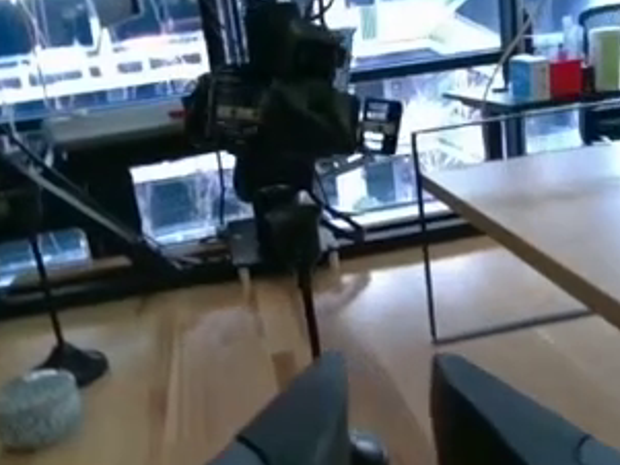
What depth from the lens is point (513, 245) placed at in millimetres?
361

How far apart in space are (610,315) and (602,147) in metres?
0.307

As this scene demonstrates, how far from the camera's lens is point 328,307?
2.209ft

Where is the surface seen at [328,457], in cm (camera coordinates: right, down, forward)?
(0.2, 2.5, 7.3)

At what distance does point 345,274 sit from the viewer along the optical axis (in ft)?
2.470

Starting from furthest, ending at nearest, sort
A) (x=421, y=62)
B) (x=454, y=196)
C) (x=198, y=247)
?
(x=421, y=62) > (x=198, y=247) > (x=454, y=196)

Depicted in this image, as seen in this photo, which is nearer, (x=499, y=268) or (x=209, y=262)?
(x=499, y=268)

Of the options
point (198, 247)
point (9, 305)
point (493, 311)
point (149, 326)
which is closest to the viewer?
point (493, 311)

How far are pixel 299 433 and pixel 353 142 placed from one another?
55.4 centimetres

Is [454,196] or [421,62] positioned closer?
[454,196]

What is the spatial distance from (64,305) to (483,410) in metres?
0.760

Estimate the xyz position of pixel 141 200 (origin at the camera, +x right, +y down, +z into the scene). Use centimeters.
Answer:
(-29.2, -5.4, 117.4)

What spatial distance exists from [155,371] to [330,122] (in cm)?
27.1

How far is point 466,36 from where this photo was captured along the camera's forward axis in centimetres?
391.7

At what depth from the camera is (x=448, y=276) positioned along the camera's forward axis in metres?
0.709

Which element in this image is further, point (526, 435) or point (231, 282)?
point (231, 282)

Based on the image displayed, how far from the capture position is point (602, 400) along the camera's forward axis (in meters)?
0.443

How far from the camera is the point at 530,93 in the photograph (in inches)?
95.72

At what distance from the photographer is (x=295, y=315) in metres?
0.661

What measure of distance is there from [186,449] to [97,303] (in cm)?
35.5

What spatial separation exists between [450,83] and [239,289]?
3449 millimetres

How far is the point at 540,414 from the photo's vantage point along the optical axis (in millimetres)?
79

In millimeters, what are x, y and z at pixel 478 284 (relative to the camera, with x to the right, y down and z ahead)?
(172, 54, 671)
